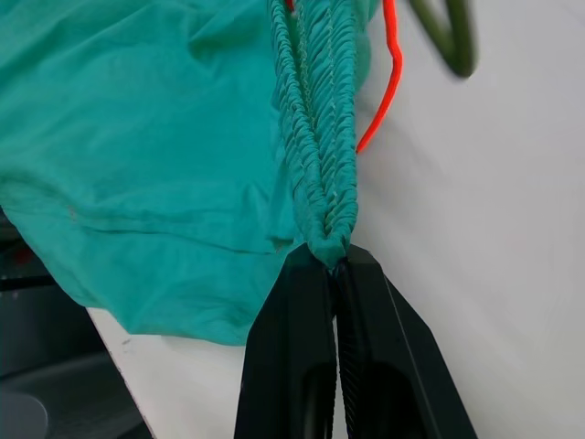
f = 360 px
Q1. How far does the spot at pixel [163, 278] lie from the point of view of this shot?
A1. The camera sees the spot at pixel [163, 278] at a depth of 183 mm.

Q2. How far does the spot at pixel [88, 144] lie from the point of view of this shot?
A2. The camera sees the spot at pixel [88, 144] at a depth of 207 mm.

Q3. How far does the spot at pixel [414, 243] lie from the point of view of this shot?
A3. The camera sees the spot at pixel [414, 243] at a depth of 200 mm.

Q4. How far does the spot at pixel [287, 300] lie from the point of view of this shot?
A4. The camera sees the spot at pixel [287, 300] at a depth of 69 mm.

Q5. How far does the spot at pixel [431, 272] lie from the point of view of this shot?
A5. The camera sees the spot at pixel [431, 272] at a depth of 197 mm.

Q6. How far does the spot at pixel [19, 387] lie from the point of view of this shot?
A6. The camera sees the spot at pixel [19, 387] at a depth of 309 mm.

